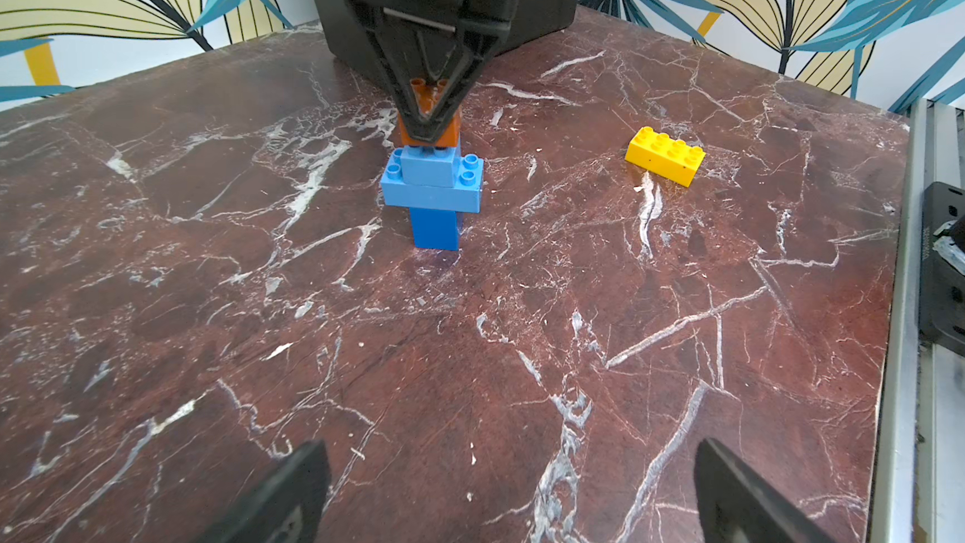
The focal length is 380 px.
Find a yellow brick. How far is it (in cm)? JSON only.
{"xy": [670, 158], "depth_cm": 34.4}
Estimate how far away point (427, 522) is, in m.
0.177
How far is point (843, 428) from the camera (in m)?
0.217
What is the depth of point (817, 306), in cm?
27.2
